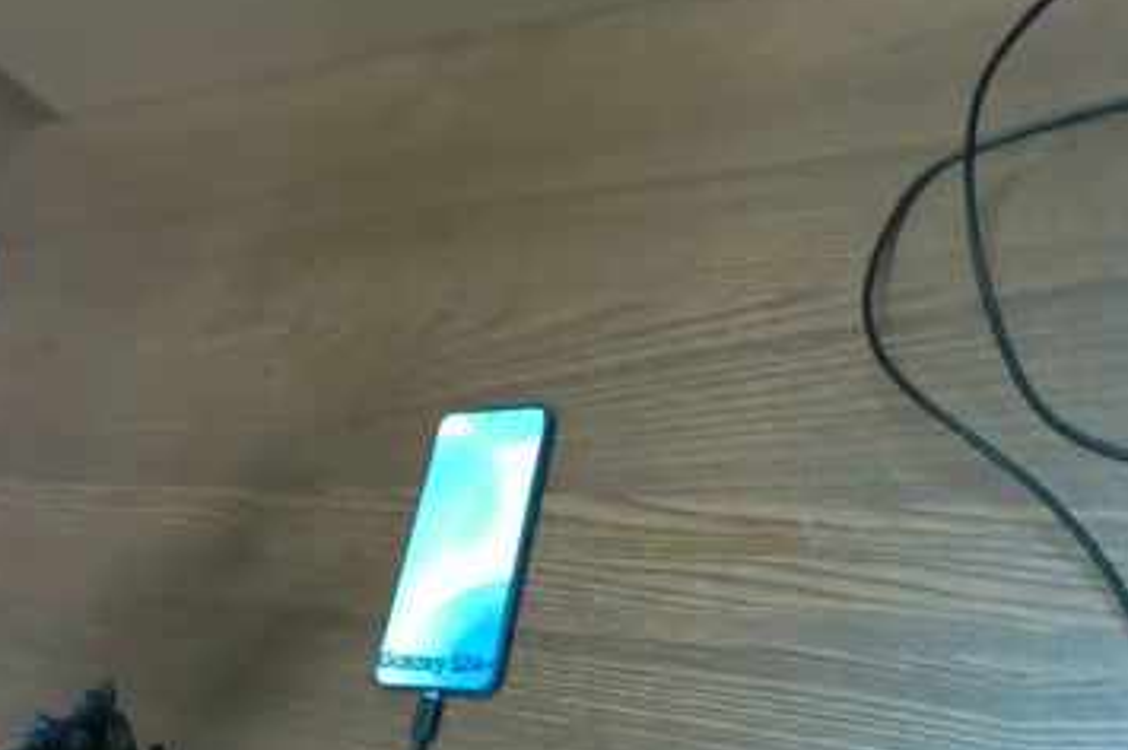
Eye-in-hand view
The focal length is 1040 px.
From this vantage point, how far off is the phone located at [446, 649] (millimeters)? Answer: around 522mm
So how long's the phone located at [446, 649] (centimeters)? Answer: around 15.5cm
